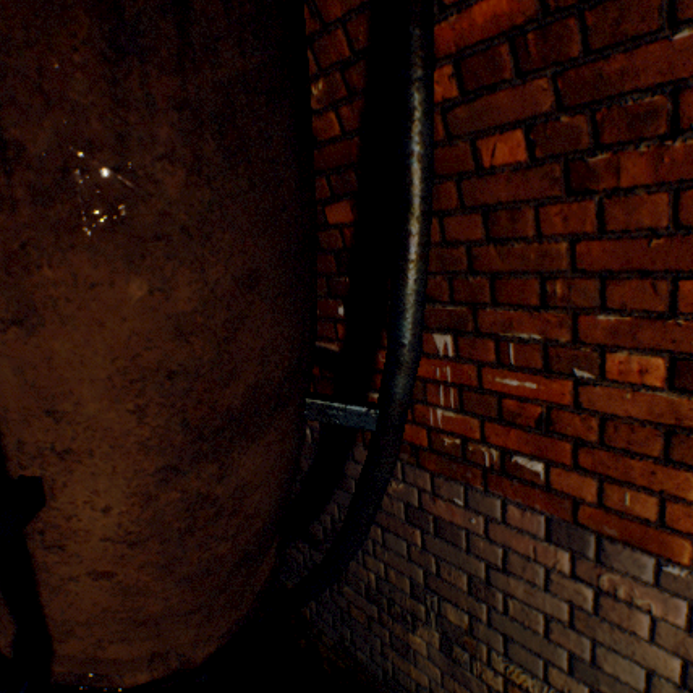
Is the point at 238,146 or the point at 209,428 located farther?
the point at 209,428

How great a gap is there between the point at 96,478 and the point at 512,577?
1.38 metres

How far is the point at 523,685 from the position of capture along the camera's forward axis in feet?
5.86

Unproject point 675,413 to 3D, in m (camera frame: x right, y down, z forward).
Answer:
(0.78, 0.16, 1.23)

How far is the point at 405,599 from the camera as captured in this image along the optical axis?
222 cm

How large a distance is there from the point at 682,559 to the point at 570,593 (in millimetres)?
387

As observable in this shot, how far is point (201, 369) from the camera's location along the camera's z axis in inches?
42.0

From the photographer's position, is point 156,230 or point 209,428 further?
point 209,428

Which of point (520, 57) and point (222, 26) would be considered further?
point (520, 57)

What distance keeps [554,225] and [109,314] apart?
105 cm

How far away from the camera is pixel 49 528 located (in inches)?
44.2

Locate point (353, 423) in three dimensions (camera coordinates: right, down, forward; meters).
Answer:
(0.02, 0.23, 1.50)

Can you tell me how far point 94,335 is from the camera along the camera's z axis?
963 mm

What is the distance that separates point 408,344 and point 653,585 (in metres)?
0.93

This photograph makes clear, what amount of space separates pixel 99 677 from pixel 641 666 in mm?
1613

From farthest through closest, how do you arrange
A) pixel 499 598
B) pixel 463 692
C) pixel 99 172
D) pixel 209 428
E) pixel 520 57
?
pixel 463 692
pixel 499 598
pixel 520 57
pixel 209 428
pixel 99 172

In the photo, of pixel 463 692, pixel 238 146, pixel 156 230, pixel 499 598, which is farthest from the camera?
pixel 463 692

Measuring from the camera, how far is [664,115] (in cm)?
107

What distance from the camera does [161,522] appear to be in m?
1.18

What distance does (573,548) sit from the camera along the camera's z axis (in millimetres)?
1527

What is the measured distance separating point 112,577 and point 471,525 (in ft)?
3.91

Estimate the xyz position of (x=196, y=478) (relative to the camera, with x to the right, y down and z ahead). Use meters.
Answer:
(-0.35, 0.31, 1.17)

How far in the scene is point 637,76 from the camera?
1073 mm
